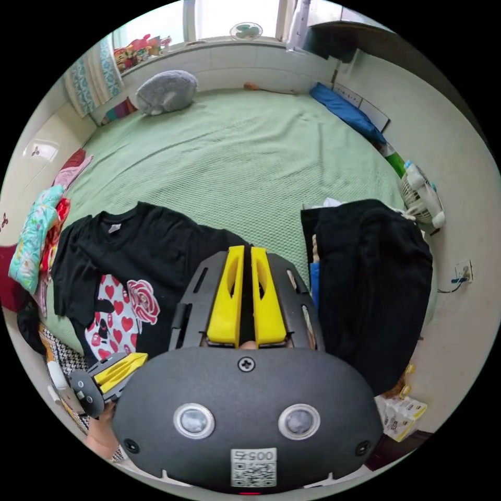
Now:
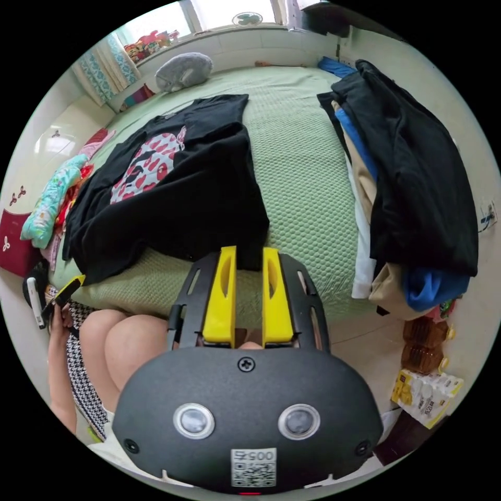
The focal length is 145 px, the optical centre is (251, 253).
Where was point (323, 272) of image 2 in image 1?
hidden
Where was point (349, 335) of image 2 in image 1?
hidden
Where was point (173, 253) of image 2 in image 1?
hidden
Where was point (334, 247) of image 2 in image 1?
hidden
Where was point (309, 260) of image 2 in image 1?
hidden
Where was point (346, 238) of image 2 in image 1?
hidden
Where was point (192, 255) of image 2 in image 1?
hidden
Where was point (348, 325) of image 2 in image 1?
hidden
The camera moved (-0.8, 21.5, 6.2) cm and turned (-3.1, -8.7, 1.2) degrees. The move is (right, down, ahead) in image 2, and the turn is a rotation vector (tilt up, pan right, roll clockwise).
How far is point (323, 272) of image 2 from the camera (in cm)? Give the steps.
In image 1: hidden, so can't triangulate
Depth by eye ≈ 16.4 cm
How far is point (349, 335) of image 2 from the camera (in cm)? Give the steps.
In image 1: hidden, so can't triangulate
Depth by eye ≈ 51.9 cm
